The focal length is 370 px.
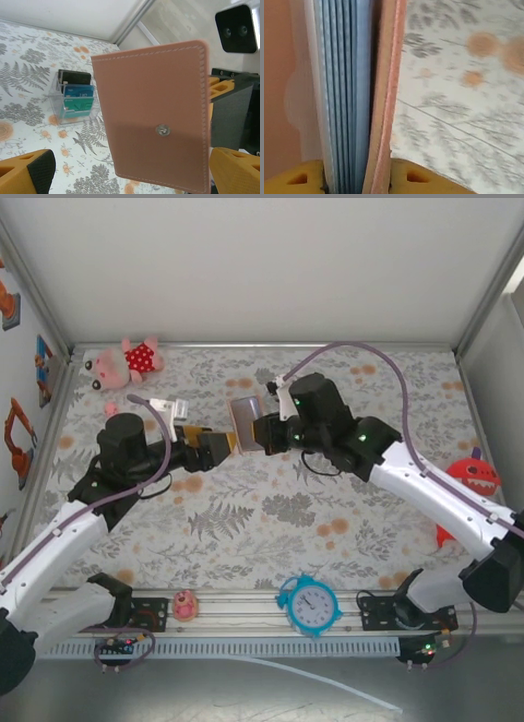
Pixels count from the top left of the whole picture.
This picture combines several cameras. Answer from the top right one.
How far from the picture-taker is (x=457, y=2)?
1.341 feet

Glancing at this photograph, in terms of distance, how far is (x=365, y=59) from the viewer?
2.51 inches

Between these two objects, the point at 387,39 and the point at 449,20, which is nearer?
the point at 387,39

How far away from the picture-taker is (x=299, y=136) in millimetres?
117

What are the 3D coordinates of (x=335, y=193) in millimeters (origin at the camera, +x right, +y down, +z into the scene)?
(-12, 19, 76)

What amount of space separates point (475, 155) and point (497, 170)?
22 mm

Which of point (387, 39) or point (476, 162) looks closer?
point (387, 39)

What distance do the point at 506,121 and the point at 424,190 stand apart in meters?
0.295

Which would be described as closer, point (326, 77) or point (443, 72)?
point (326, 77)

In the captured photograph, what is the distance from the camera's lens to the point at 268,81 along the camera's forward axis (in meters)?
0.104

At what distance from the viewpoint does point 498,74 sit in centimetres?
37.2

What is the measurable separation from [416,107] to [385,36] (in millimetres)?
331

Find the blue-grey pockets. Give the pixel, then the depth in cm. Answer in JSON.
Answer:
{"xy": [346, 96], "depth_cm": 6.7}

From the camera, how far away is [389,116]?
0.222 feet

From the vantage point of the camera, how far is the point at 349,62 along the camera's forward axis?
0.210ft

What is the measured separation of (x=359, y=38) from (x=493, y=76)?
12.91 inches

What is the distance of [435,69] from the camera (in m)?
0.396

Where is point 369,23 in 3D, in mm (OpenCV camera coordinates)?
(-4, -13, 62)
